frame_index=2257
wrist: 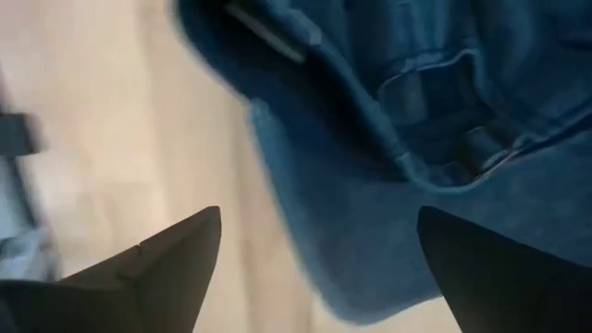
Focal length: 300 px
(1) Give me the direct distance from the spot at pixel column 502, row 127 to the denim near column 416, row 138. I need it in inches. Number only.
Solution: 1.3
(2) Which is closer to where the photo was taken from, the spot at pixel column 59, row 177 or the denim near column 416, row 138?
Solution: denim near column 416, row 138
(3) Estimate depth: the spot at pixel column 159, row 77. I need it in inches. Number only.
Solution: 6.7
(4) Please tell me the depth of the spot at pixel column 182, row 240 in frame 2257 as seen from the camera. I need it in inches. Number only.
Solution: 3.0
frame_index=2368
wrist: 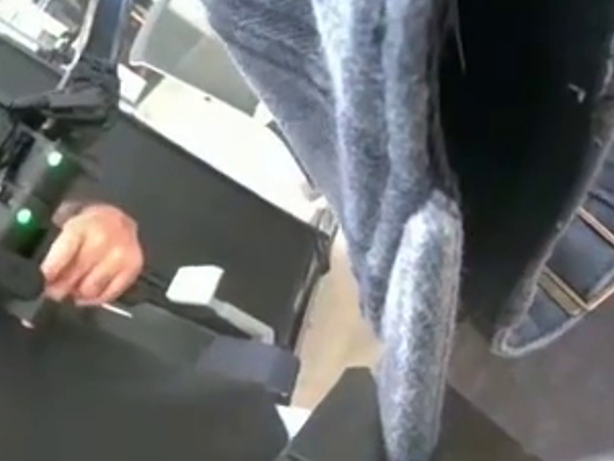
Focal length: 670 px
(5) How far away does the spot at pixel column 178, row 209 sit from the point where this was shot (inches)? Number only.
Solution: 102.4
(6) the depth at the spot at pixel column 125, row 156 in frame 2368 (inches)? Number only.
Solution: 99.4
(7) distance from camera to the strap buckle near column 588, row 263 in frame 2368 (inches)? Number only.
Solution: 7.1
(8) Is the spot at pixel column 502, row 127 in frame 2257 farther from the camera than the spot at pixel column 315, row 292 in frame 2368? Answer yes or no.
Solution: No.
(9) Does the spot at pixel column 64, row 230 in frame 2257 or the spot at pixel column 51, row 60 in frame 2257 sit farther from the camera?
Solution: spot at pixel column 64, row 230 in frame 2257
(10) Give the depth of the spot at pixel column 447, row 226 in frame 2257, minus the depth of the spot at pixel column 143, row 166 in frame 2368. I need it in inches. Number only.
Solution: -97.4
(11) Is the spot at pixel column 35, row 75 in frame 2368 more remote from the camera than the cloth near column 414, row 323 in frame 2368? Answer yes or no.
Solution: Yes.
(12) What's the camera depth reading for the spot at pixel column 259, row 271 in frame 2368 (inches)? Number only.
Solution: 109.2
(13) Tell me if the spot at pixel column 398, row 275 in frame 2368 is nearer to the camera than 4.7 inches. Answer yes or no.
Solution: Yes.
